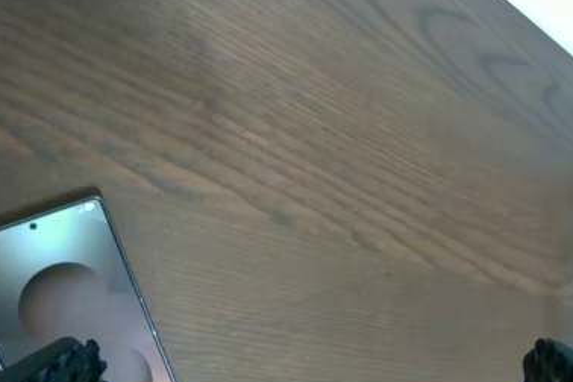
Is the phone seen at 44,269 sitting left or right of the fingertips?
Left
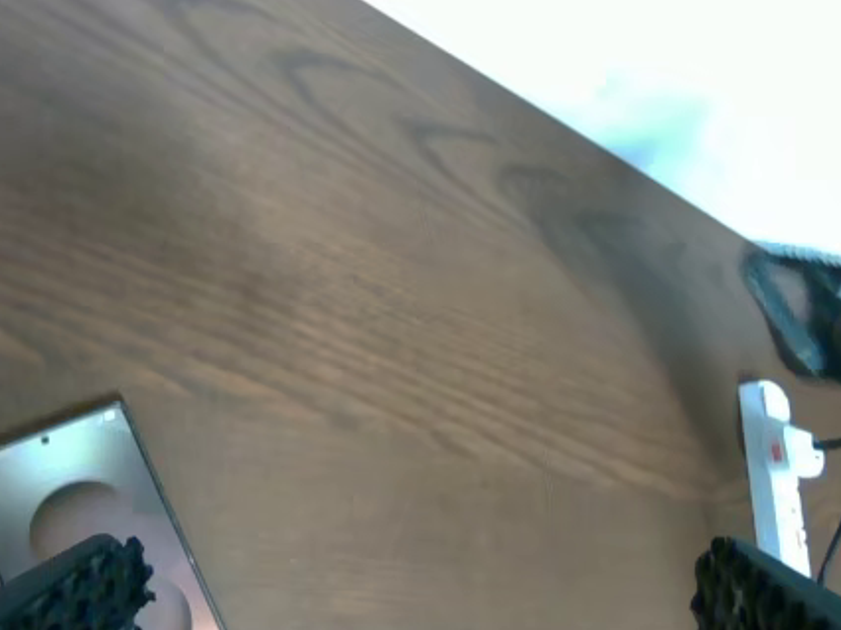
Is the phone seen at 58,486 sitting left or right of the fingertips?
Left
